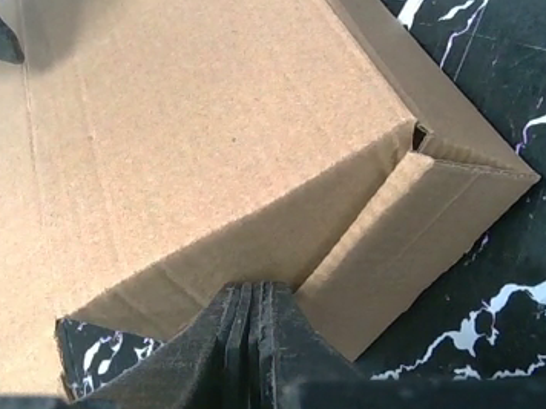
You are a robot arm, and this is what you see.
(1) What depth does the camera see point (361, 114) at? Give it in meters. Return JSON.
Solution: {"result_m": 0.131}
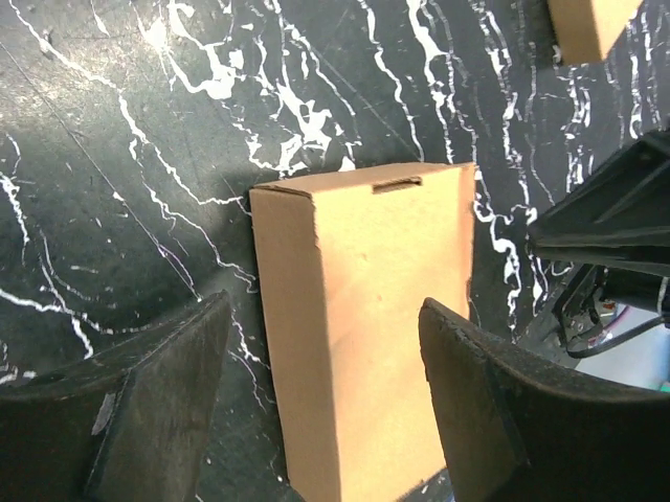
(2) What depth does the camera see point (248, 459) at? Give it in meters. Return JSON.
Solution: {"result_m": 0.228}
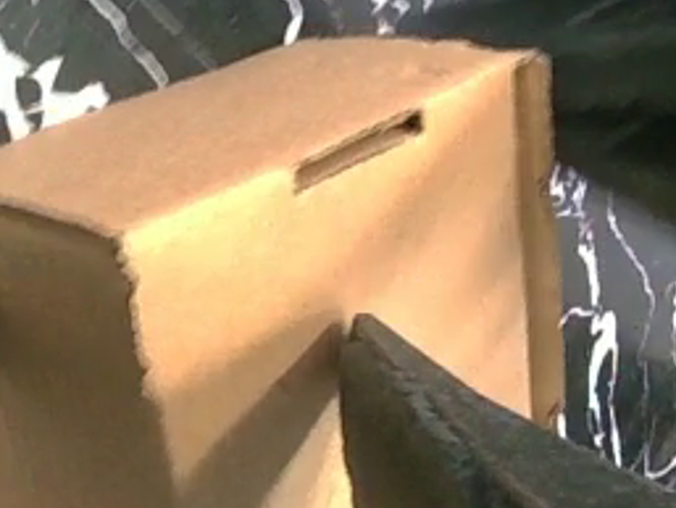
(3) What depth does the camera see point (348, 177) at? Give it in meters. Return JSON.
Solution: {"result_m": 0.144}
